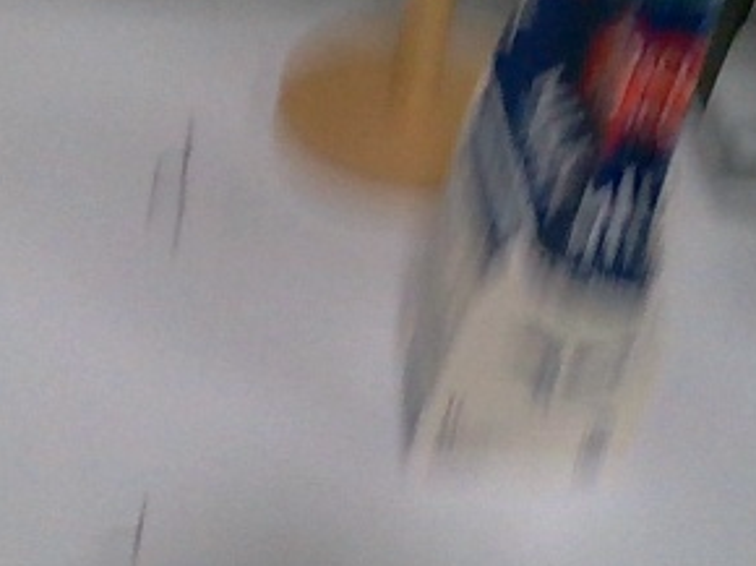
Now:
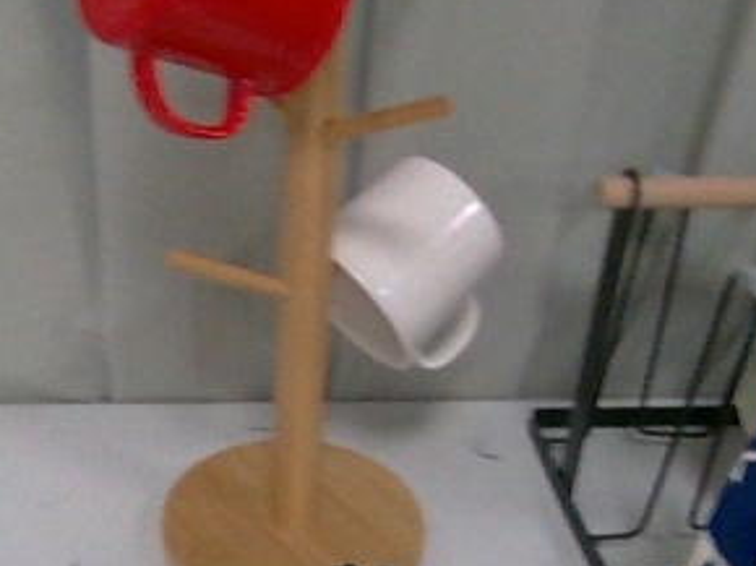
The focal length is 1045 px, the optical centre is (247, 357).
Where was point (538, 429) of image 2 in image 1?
hidden
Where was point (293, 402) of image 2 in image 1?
out of view
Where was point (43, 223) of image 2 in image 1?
out of view
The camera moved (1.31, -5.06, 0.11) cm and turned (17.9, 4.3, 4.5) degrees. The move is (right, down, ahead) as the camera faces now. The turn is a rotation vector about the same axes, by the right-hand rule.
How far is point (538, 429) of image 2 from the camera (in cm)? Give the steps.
Same point in image 1: hidden, so can't triangulate
Depth by eye ≈ 57.2 cm
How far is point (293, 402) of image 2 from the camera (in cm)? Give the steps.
Same point in image 1: out of view, so can't triangulate
Depth by eye ≈ 45.2 cm
